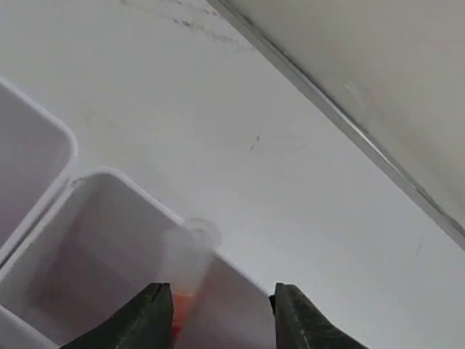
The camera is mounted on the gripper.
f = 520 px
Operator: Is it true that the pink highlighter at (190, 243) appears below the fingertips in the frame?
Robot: No.
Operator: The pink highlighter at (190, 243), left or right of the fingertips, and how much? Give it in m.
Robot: Around 0.011 meters to the left.
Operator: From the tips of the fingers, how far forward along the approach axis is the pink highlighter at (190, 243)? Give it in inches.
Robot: 0.8 inches more.
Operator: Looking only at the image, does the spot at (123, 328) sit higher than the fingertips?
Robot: No.
